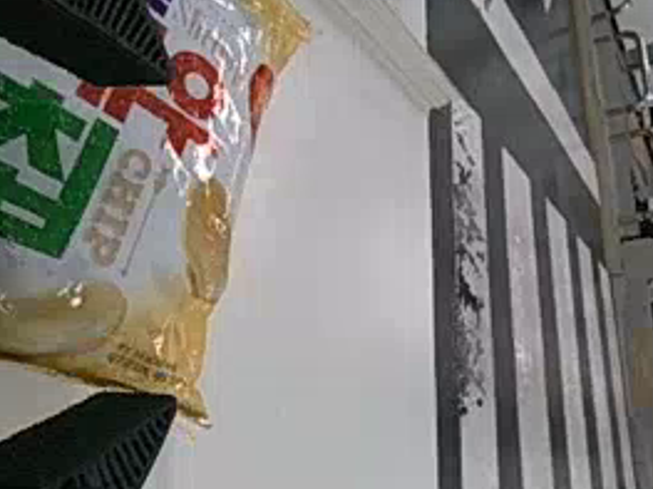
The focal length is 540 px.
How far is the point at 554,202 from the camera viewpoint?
4.200 m

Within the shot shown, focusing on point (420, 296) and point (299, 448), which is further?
point (420, 296)

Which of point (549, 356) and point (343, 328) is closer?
point (343, 328)

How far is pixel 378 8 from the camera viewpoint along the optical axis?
1.532 feet

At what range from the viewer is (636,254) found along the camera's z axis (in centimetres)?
590.7

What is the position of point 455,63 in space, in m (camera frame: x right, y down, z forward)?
(0.704, -0.986, 2.861)

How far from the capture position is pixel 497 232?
9.755 ft

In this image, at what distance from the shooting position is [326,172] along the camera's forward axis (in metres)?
0.425

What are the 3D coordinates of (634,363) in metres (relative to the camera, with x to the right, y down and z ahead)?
(3.546, 1.377, 5.918)

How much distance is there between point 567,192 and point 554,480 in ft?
8.443

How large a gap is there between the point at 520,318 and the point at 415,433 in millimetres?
2799

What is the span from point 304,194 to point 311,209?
0.041 feet

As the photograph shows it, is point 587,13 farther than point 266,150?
Yes

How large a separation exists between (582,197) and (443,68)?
3243 mm

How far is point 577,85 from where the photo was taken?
603.5 centimetres

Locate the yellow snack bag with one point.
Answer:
(88, 174)

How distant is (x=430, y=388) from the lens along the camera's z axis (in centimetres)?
50.1

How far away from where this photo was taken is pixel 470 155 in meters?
2.823
